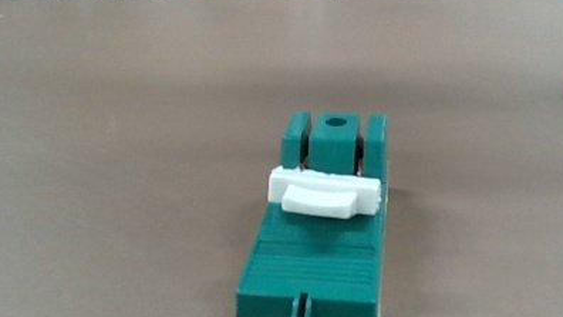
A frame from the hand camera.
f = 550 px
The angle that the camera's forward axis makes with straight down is 64 deg.
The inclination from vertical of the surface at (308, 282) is 88 deg.
